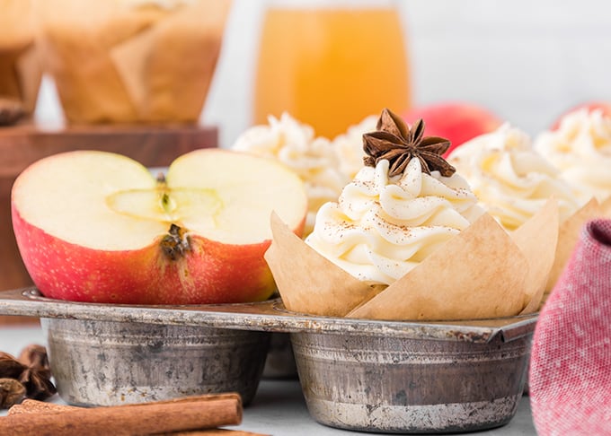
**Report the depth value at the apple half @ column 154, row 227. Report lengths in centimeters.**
Approx. 50.8 cm.

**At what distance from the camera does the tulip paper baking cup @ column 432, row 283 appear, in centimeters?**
Approx. 45.3 cm.

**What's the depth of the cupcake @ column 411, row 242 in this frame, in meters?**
Approx. 0.469 m.

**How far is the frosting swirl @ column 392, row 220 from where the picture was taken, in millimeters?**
Approx. 477 mm.

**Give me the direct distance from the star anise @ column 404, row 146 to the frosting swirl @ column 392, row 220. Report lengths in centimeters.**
Approx. 2.2 cm.

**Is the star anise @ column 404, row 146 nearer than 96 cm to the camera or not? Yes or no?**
Yes.

